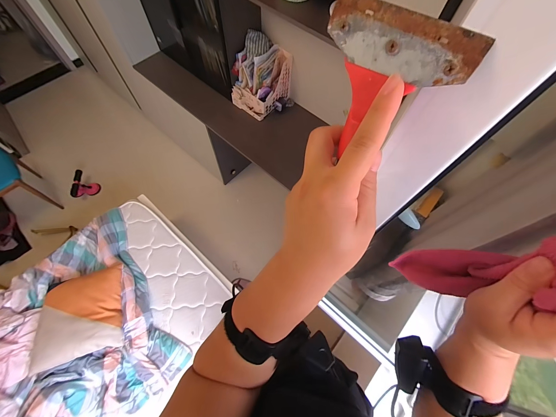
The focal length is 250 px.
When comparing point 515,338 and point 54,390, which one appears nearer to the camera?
point 515,338

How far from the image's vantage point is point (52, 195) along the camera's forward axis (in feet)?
6.230

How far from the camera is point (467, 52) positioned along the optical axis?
0.135 meters

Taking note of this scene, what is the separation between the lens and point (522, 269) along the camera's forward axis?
0.643 ft

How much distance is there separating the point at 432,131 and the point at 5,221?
260.5 centimetres

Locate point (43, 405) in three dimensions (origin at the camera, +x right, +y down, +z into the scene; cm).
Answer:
(-103.3, 86.7, 108.9)

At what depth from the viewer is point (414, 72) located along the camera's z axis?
152 mm

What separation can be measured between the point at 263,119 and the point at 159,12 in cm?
95.3

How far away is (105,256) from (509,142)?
194.6cm

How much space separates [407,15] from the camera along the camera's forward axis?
14.6cm

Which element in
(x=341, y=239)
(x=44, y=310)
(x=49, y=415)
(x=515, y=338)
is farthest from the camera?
(x=44, y=310)

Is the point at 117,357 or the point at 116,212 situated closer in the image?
the point at 117,357

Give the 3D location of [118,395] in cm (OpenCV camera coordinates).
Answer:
(-73.9, 86.7, 114.3)

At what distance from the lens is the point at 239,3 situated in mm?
1252

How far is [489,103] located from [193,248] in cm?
152.8

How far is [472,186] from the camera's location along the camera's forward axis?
3.479 feet

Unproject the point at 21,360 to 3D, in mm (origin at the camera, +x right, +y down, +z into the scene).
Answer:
(-1251, 743, 1205)

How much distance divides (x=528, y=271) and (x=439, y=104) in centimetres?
14.8

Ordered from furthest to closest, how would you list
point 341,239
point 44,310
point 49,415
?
point 44,310 → point 49,415 → point 341,239

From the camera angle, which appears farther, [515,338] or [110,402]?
[110,402]

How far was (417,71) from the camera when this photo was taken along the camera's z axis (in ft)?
0.496

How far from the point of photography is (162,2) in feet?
4.899

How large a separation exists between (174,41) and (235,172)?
3.396ft
